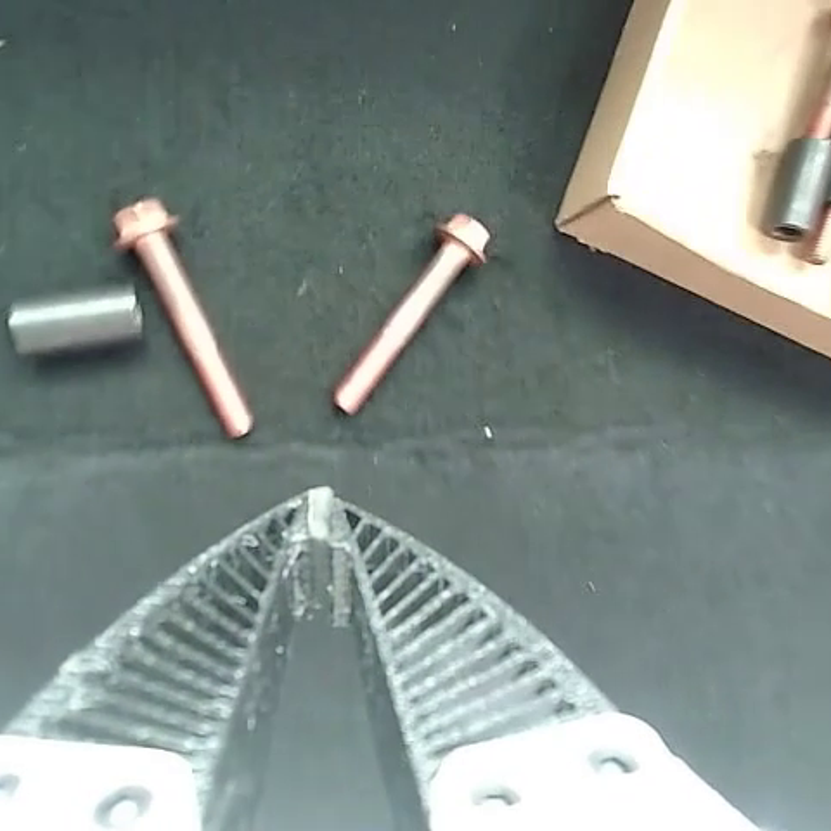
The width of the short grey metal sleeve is 15 millimetres.
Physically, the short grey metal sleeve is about 35 millimetres in length.
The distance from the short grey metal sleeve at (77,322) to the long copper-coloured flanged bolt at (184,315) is 29 millimetres.
